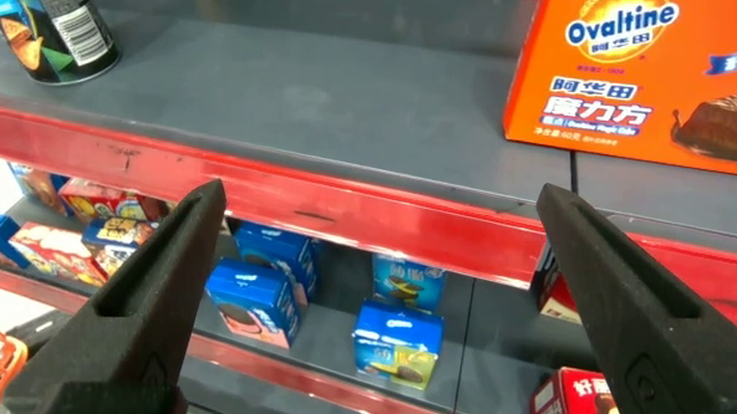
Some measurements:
Need depth of the spot at pixel x=102, y=213 from the camera. Report lengths in cm. Digits only. 67.6
i need the depth for the spot at pixel x=613, y=122
Report lengths in cm. Digits only. 21.4
closer one? the spot at pixel x=399, y=280 / the spot at pixel x=525, y=65 spot at pixel x=525, y=65
How far does the camera sit from the spot at pixel x=562, y=322? Report lengths in cm. Digits only. 61.4
how far away is the spot at pixel x=613, y=122 from the spot at pixel x=562, y=322
Report lengths in cm. Digits only. 48.3
If I drew a straight line from the spot at pixel x=525, y=65 to the spot at pixel x=69, y=6, how long would it be? Report lengths in cm. Digits only. 29.4
How far into the scene is the spot at pixel x=69, y=6, counting from the camera? Report lengths in cm. Digits only. 26.5
Checking: how far is the spot at pixel x=555, y=348 from my camera right now? Report lengths in cm. Digits only. 59.1
